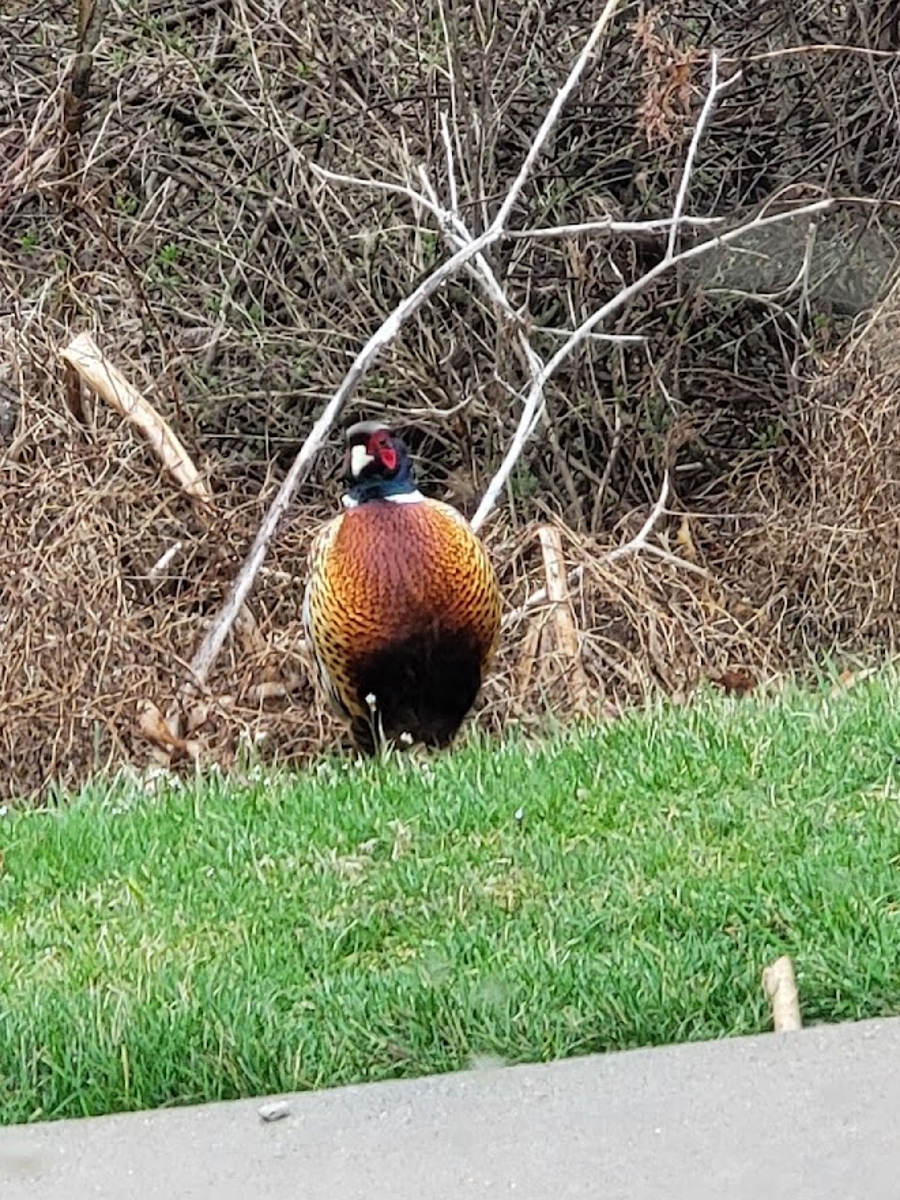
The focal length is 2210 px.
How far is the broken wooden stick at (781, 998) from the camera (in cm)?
360.0
